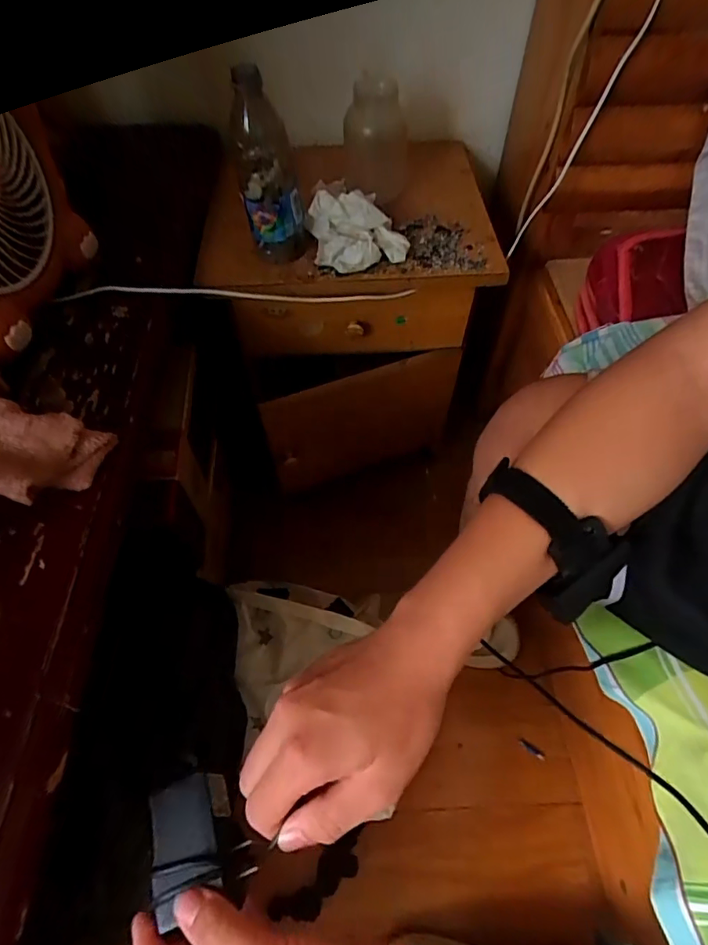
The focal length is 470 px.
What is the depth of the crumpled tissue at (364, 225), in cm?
59.2
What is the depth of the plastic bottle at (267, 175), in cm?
52.4
